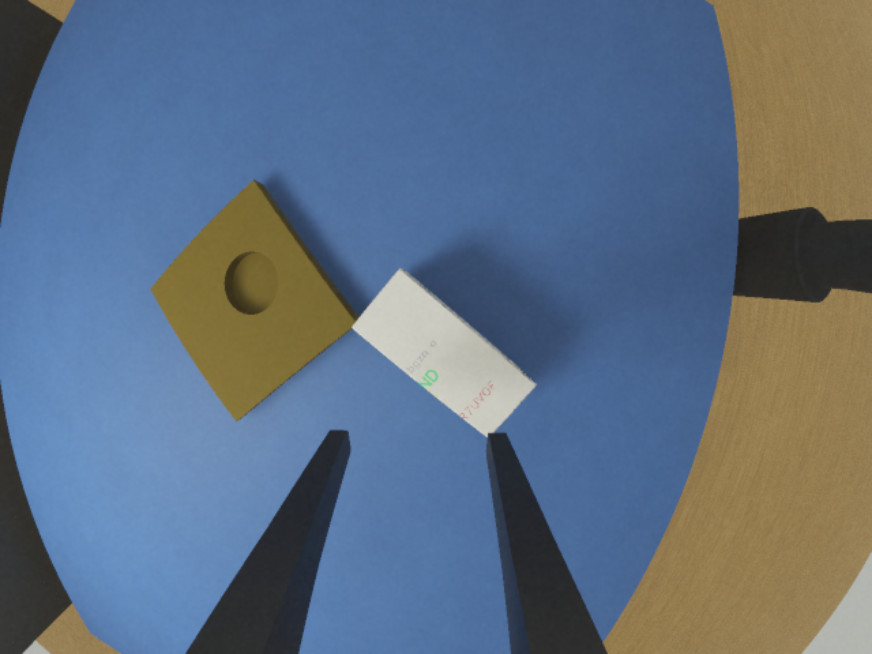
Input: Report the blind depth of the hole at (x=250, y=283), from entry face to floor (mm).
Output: 10 millimetres
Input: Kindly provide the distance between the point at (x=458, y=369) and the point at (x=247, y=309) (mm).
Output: 144 millimetres
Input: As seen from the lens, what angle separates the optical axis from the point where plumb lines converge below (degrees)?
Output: 7°
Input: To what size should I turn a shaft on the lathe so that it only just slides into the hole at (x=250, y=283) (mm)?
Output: 39 millimetres
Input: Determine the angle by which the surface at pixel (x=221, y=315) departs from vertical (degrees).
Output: 90°
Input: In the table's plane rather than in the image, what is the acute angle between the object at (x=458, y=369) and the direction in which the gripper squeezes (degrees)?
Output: 40°
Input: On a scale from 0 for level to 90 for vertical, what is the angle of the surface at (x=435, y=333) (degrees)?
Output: 0°
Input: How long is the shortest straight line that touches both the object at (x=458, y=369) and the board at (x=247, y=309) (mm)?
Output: 5 millimetres
